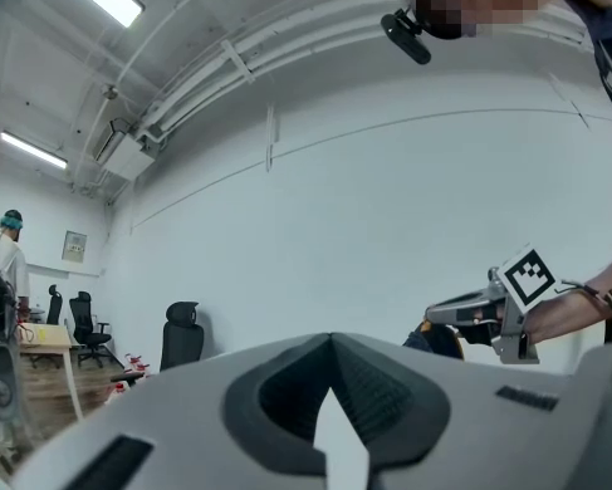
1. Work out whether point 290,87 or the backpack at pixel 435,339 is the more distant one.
Point 290,87, by depth.
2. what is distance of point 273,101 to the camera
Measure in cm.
Somewhere near 147.3 centimetres.
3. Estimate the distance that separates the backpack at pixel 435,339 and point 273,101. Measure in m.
Around 1.972 metres.
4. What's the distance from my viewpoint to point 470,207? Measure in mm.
Maybe 709 millimetres.
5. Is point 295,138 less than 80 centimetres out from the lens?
No.
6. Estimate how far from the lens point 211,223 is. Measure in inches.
Roughly 57.1 inches from the viewpoint.
